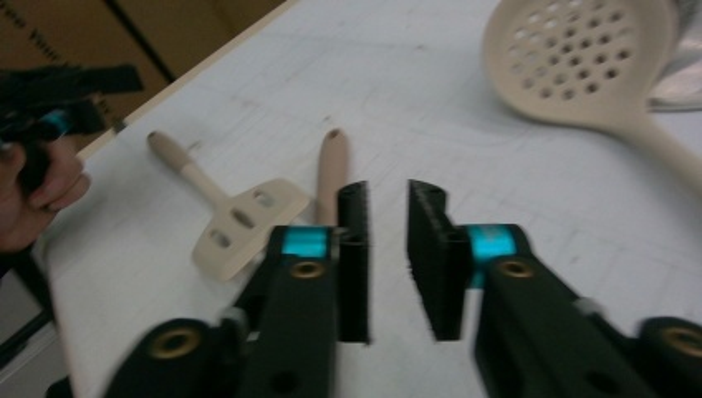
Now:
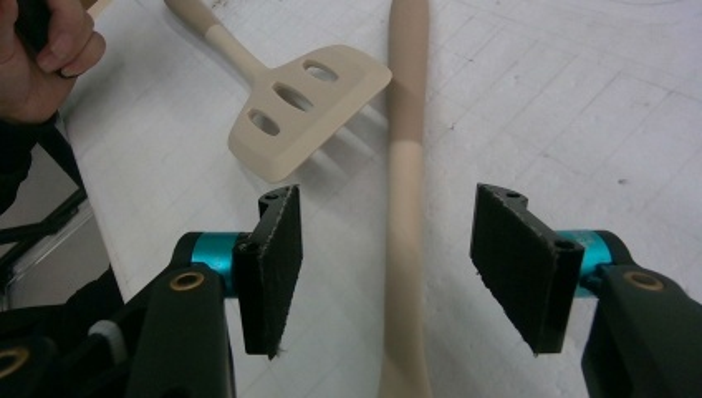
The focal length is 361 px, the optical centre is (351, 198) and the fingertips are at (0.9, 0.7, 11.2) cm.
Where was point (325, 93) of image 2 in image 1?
[265, 215]
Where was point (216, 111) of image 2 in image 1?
[184, 232]
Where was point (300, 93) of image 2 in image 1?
[248, 216]
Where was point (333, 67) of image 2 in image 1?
[274, 195]
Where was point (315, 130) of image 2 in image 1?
[255, 242]
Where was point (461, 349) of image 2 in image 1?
out of view
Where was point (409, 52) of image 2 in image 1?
[333, 181]
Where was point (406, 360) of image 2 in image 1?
out of view
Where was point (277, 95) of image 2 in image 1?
[232, 217]
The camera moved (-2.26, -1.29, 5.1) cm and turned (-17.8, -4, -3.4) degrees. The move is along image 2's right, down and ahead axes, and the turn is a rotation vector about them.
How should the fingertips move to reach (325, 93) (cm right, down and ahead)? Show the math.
Same point in image 1: (265, 215)
Lens distortion: small
Corrected for the turn = (265, 215) rotated by (17.8, 4, 3.4) degrees = (291, 97)
Shift in x = 291 - 325 = -34 px
Pixels from centre = 291 - 351 = -60 px
Depth = (focal length * move right - pixels from centre * move ahead) / shift = (361 * (-2.26) - (-60) * 5.1) / (-34) = (-815.86 - (-306)) / (-34) = -509.86 / (-34) = 15.0 cm
Right of the camera = (x - centre x) * depth / focal length = (325 - 351) * 15.0 / 361 = -1.1 cm
Down from the camera = (y - centre y) * depth / focal length = (93 - 198) * 15.0 / 361 = -4.4 cm
From the fingertips = (right, down, depth) - fingertips = (-1.1, -4.4, 15.0) - (0.9, 0.7, 11.2) = (-2.0, -5.1, 3.8) cm
Between the fingers? no
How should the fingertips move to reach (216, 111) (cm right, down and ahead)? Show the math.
Same point in image 1: (184, 232)
Lens distortion: small
Corrected for the turn = (184, 232) rotated by (17.8, 4, 3.4) degrees = (212, 110)
Shift in x = 212 - 216 = -4 px, too small to triangulate
Depth by eye: about 23.9 cm
Right of the camera = (x - centre x) * depth / focal length = (216 - 351) * 23.9 / 361 = -8.9 cm
Down from the camera = (y - centre y) * depth / focal length = (111 - 198) * 23.9 / 361 = -5.8 cm
From the fingertips = (right, down, depth) - fingertips = (-8.9, -5.8, 23.9) - (0.9, 0.7, 11.2) = (-9.8, -6.5, 12.7) cm
Between the fingers? no
